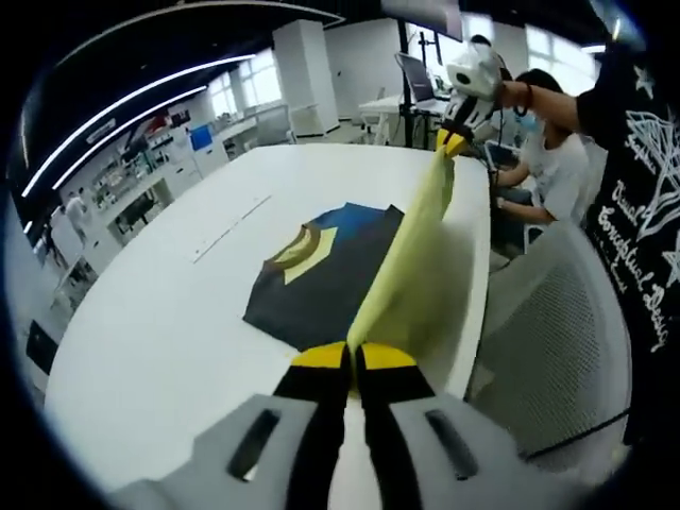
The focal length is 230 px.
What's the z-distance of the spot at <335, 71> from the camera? Its depth is about 377.8 cm.
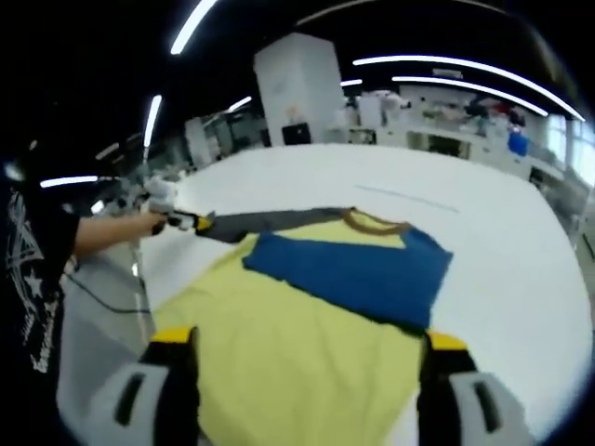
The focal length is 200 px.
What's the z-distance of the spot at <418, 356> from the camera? Its depth is about 15.2 cm.
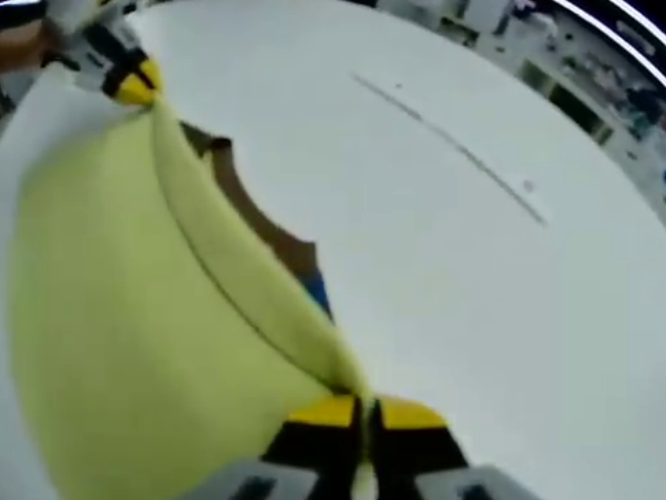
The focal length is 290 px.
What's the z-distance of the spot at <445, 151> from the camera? Its depth is about 25.6 cm.
